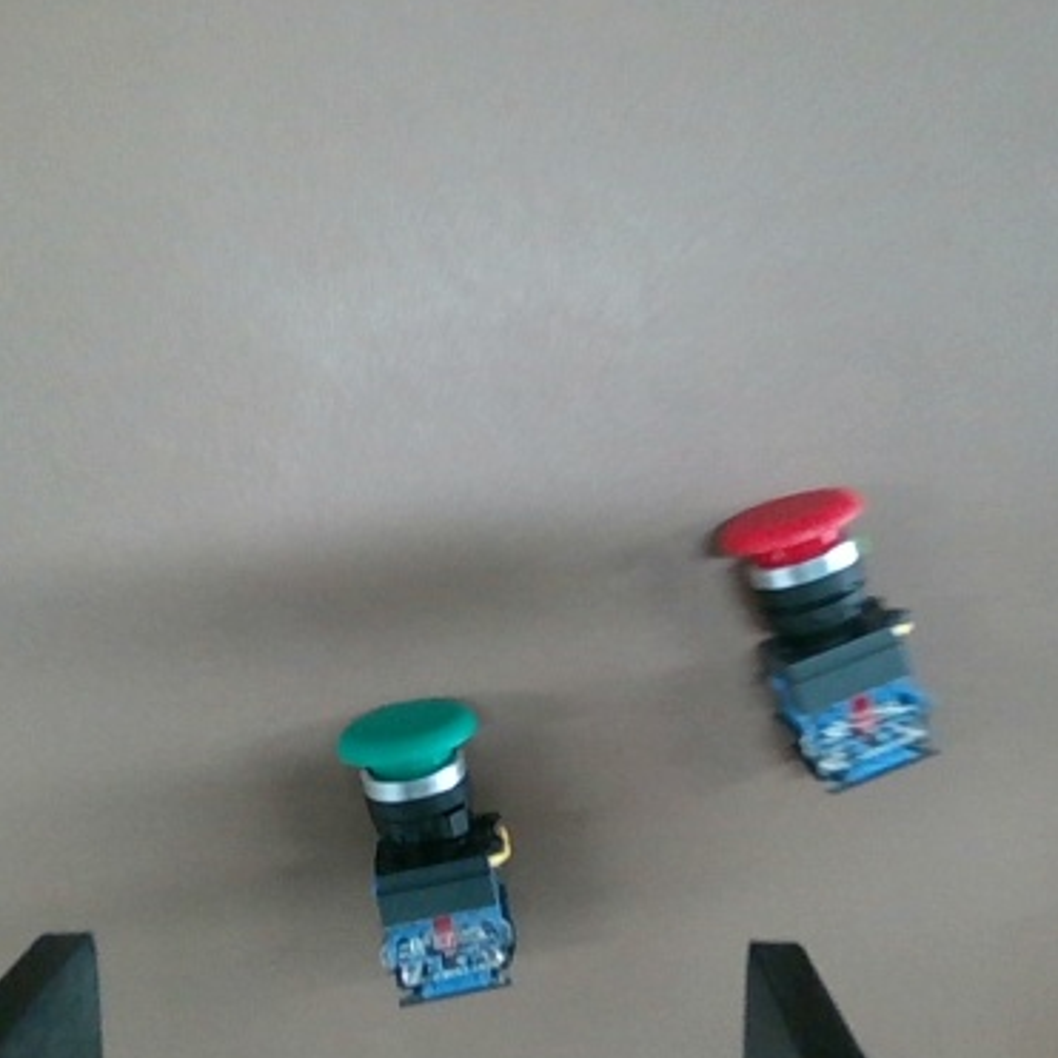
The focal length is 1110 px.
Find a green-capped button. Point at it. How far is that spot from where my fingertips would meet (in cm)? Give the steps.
Where the fingertips would meet: at (433, 970), depth: about 16.4 cm
Green-capped button: at (400, 742), depth: about 30.2 cm
Ahead = object depth - fingertip depth = 30.2 - 16.4 = 13.8 cm
Right of the fingertips: about -1.8 cm
Down from the fingertips: about -1.2 cm
Total distance = sqrt(ahead^2 + right^2 + down^2) = sqrt(13.8^2 + (-1.8)^2 + (-1.2)^2) = 14.0 cm
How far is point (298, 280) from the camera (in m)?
0.31
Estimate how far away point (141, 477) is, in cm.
31.1
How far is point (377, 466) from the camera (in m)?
0.31
